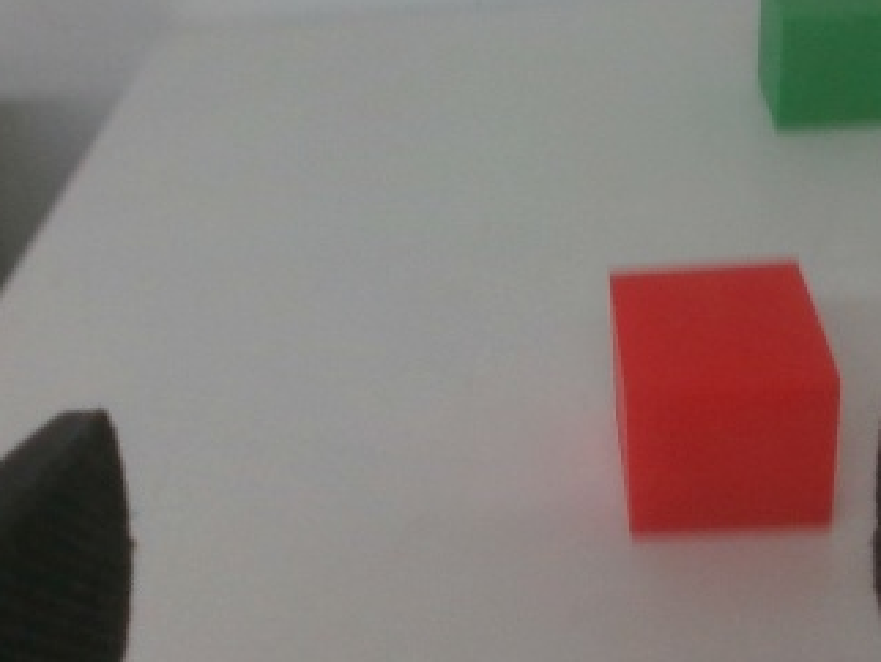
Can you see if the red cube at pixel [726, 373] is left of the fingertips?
No
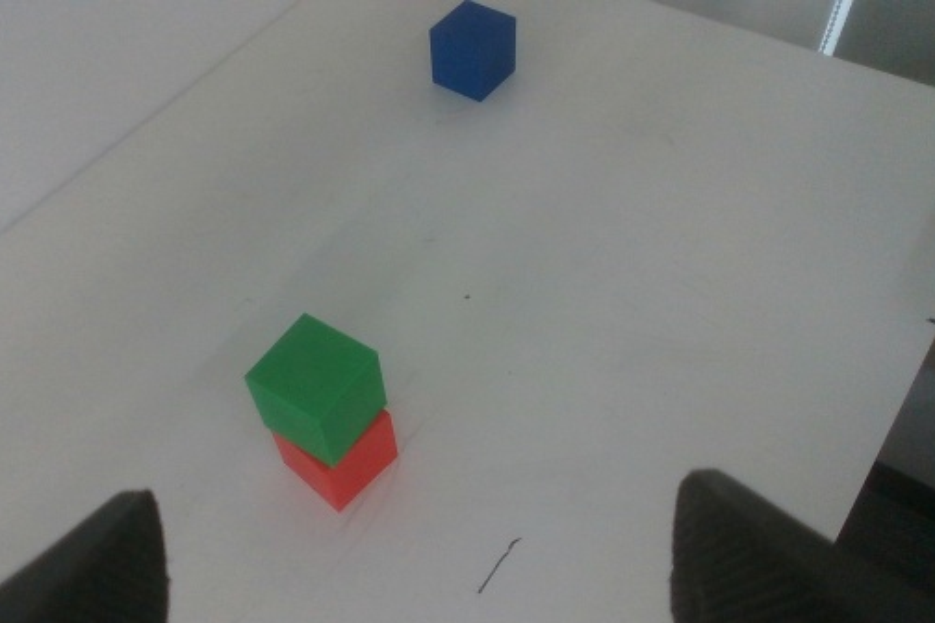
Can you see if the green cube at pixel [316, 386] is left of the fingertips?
Yes
